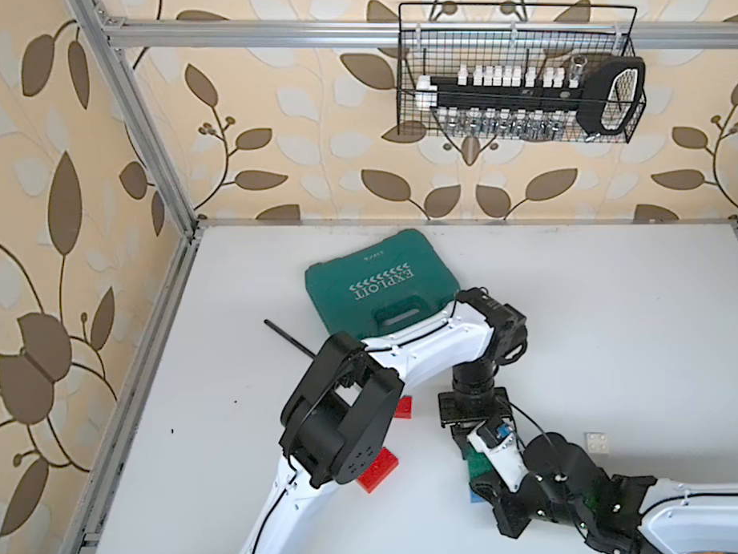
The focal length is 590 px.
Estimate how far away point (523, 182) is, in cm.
118.9
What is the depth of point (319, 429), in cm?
58.0
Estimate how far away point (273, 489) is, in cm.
61.6
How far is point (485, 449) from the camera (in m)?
0.761
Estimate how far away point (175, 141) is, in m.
1.117
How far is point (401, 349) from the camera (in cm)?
61.0
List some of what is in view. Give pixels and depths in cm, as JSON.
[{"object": "black allen key", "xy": [280, 332], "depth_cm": 106.0}]
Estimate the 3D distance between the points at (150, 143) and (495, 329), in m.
0.775
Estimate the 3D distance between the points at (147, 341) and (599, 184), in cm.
93.1
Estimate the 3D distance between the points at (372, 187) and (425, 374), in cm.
64.9
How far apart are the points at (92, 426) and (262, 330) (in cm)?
30.6
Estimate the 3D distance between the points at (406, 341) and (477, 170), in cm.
61.8
